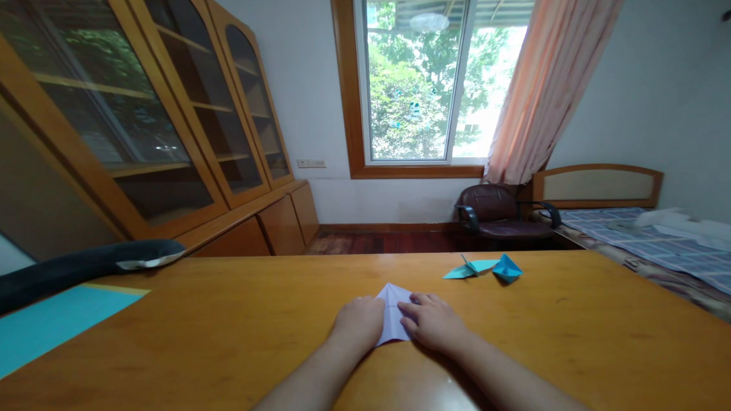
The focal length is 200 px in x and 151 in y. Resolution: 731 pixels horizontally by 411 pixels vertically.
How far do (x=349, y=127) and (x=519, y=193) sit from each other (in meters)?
1.593

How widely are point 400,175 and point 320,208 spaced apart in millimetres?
845

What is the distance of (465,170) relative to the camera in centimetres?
174.5

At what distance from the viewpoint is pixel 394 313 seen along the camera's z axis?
1.329 feet

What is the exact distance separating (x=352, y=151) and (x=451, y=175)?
3.119ft

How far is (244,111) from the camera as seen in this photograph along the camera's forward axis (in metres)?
1.214

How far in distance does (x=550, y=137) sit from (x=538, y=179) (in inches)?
16.65

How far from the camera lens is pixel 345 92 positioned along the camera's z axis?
1455 millimetres

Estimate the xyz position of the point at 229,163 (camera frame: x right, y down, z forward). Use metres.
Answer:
(-1.177, -0.483, 1.884)

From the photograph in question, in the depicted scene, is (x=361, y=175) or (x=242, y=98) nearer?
(x=242, y=98)

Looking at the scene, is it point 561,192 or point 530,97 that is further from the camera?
point 561,192

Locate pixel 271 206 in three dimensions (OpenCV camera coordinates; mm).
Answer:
(-539, 10, 1233)

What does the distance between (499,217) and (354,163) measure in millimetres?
1427

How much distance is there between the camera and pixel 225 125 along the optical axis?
1.736m

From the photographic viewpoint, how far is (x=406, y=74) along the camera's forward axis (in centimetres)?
496.8

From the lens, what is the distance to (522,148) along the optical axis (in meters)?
1.437

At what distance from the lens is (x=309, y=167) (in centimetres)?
183.7

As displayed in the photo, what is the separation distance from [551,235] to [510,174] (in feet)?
2.152

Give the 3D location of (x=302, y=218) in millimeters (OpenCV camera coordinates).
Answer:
(-495, 134, 1665)

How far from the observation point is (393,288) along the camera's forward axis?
1.562ft
